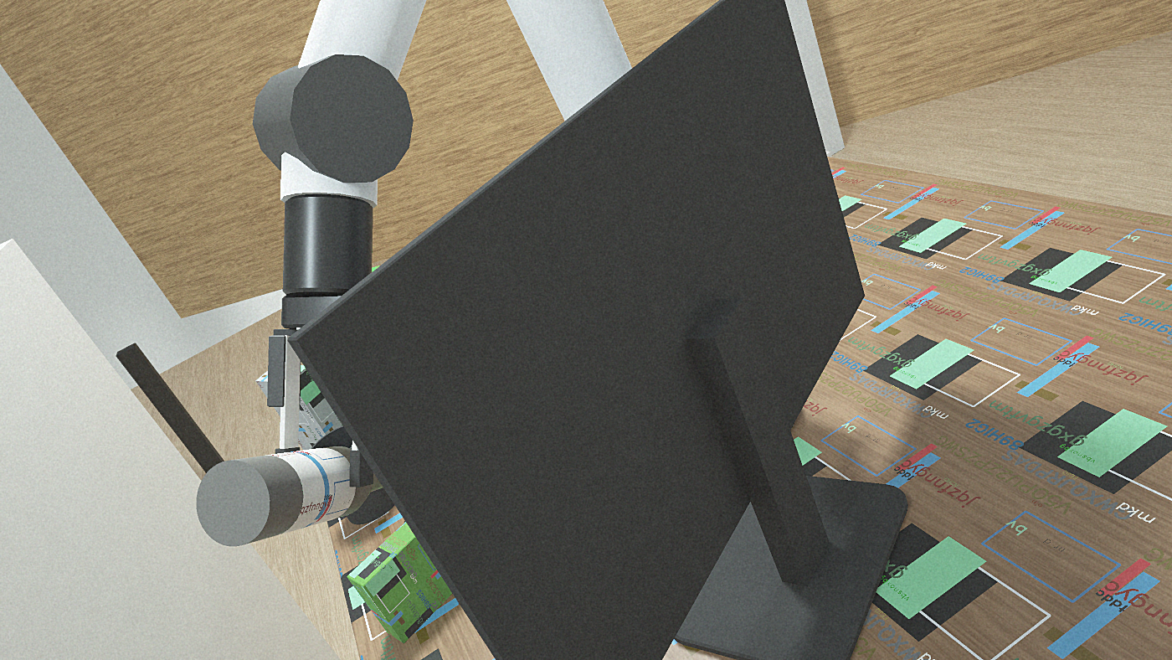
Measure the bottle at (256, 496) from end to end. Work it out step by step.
Actual span: about 12.0 cm
Edges: (197, 513), (349, 470)
Apparent span = sqrt((349 - 197)^2 + (513 - 470)^2) = 158 px
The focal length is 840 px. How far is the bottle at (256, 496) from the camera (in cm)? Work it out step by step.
Depth = focal length * actual span / apparent span = 840 * 12.0 / 158 = 63.8 cm
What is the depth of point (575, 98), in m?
0.760
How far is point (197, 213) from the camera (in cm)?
562.6
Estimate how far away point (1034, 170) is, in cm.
317.2
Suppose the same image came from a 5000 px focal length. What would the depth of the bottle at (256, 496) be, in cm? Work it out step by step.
Depth = focal length * actual span / apparent span = 5000 * 12.0 / 158 = 379.7 cm
